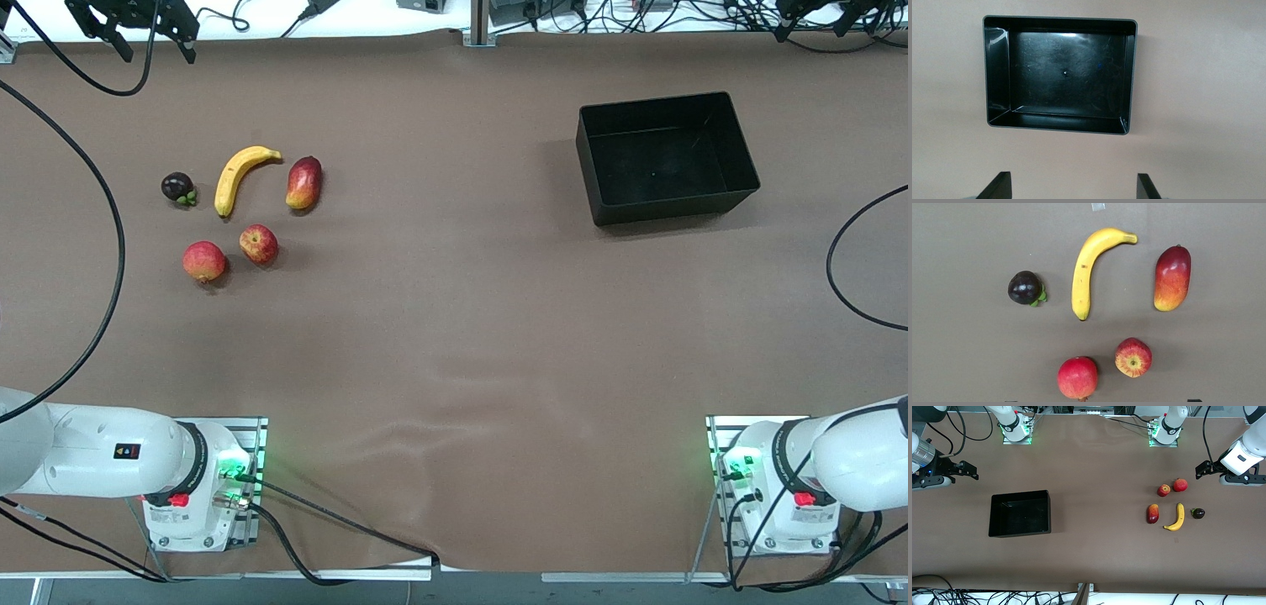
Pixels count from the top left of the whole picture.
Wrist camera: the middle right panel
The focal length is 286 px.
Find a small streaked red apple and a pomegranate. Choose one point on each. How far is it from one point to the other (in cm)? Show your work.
Small streaked red apple: pixel (1134, 356), depth ~ 51.9 cm
Pomegranate: pixel (1078, 377), depth ~ 52.3 cm
Offset across the image ~ 11.0 cm
Depth offset = 52.3 - 51.9 = 0.4 cm
Total distance = sqrt(offset across the image**2 + depth offset**2) = sqrt(11.0**2 + 0.4**2) = 11.0 cm
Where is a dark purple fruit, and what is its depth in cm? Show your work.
Position in the image: (1025, 287)
Edges: (1010, 280), (1041, 295)
Span in pixels = sqrt((1041 - 1010)**2 + (295 - 280)**2) = 34 px
True span ~ 5.9 cm
Depth = focal length * true span / span in pixels = 286 * 5.9 / 34 = 49.6 cm
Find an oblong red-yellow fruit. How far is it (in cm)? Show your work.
Position in the image: (1171, 277)
Edges: (1170, 310), (1174, 246)
Span in pixels = sqrt((1174 - 1170)**2 + (310 - 246)**2) = 64 px
True span ~ 11.4 cm
Depth = focal length * true span / span in pixels = 286 * 11.4 / 64 = 50.9 cm
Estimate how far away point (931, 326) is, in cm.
58.0
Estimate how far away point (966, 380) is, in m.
0.599
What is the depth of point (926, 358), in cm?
59.2
